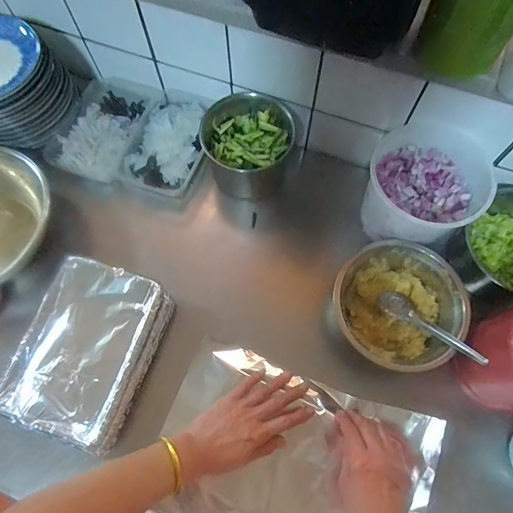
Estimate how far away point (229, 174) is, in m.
0.595
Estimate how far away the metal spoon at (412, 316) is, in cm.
55.9
